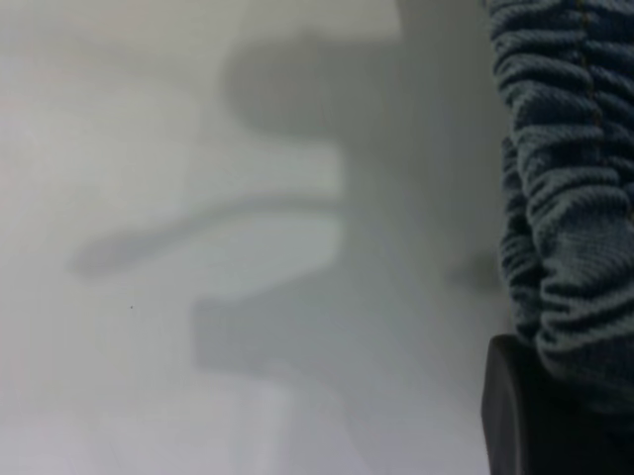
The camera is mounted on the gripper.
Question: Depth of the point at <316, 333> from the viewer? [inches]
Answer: That's 6.8 inches.

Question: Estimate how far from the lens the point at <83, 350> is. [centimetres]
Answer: Maybe 16.8 centimetres.

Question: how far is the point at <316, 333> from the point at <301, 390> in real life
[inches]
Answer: Somewhere around 0.6 inches.

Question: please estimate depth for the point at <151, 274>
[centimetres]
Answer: 16.8 centimetres from the camera.

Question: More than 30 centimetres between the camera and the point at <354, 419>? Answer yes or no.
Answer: No.

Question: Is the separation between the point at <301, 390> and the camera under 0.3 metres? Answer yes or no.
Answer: Yes.

